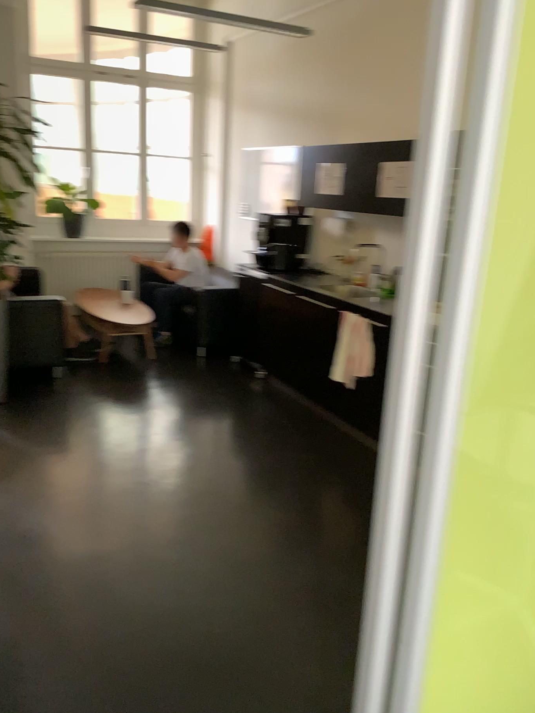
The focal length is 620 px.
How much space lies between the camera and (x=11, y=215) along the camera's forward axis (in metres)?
4.01

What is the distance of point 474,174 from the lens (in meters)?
0.97

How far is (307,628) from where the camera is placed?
232 cm

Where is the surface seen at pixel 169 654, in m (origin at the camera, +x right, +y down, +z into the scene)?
(-0.34, 1.03, 2.15)

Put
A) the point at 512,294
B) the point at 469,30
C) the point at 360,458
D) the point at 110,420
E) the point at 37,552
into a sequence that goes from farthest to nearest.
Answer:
the point at 110,420
the point at 360,458
the point at 37,552
the point at 512,294
the point at 469,30

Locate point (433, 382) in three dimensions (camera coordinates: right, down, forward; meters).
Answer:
(0.29, 0.05, 1.10)

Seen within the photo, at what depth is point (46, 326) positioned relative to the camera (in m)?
4.78

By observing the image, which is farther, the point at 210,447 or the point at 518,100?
the point at 210,447

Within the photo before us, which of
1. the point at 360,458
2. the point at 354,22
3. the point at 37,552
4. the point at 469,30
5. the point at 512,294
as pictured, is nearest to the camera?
the point at 469,30

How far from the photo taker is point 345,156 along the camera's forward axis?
437cm

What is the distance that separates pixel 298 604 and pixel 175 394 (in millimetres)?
2538

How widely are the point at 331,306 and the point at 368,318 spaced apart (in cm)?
33

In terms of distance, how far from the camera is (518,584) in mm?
1356

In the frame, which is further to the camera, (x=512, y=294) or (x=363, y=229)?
(x=363, y=229)

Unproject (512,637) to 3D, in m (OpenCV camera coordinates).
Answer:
(0.56, 0.64, 1.44)

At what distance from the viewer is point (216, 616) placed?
236cm

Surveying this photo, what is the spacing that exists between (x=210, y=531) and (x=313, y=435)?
1.36 metres

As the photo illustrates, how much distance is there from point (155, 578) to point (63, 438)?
156 cm

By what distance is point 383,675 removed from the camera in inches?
49.6

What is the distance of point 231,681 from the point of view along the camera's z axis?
205 cm

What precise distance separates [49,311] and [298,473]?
240cm

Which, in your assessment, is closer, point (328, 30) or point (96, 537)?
point (96, 537)

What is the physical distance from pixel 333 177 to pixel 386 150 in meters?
0.52
